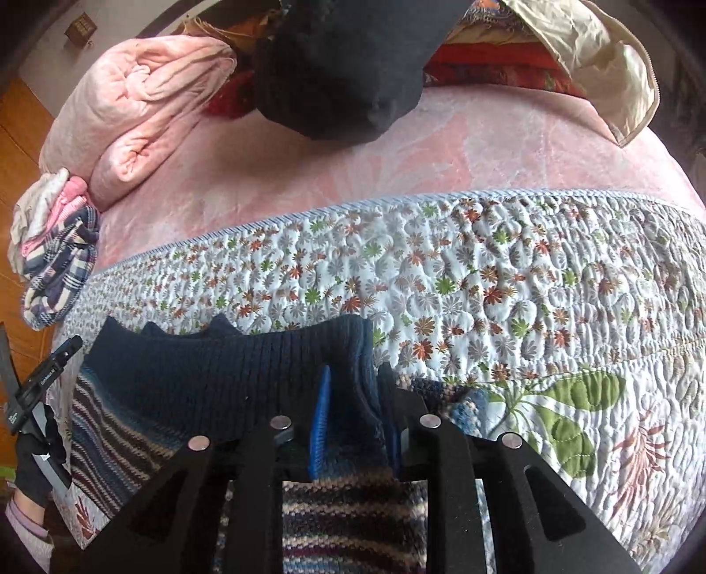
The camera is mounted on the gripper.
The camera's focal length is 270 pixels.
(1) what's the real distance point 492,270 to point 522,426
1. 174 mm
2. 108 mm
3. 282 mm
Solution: 2
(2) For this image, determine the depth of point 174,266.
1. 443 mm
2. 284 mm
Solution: 2
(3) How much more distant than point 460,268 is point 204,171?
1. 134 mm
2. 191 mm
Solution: 2
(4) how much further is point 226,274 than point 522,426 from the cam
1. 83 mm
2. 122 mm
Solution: 2
